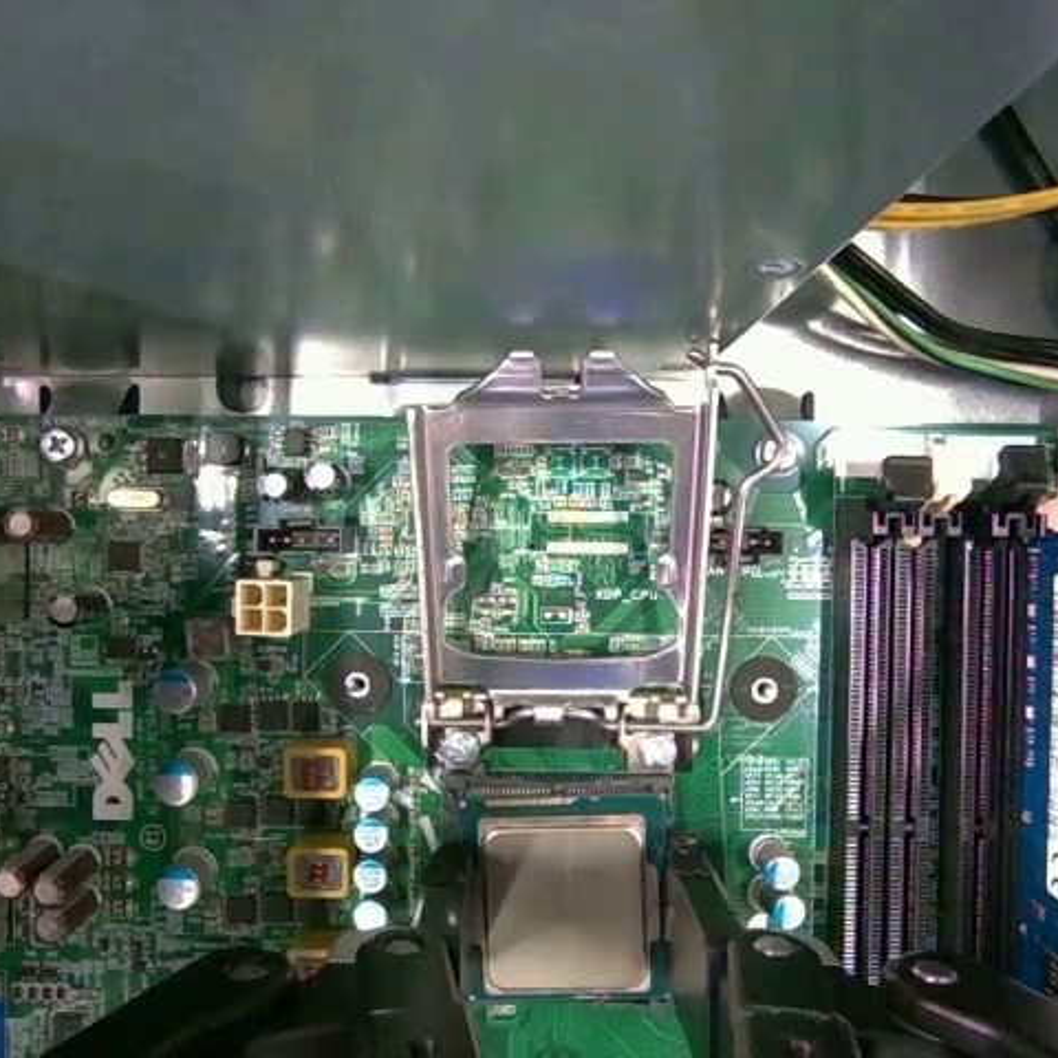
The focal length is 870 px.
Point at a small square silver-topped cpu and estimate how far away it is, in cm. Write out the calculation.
Position in the image: (567, 876)
Edges: (564, 818), (567, 990)
Apparent size = sqrt((567 - 564)**2 + (990 - 818)**2) = 172 px
Physical size ~ 3.2 cm
Distance from the camera = focal length * physical size / apparent size = 870 * 3.2 / 172 = 16.2 cm
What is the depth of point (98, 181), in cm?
7.2
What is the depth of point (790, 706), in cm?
16.1
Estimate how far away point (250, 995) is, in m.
0.093
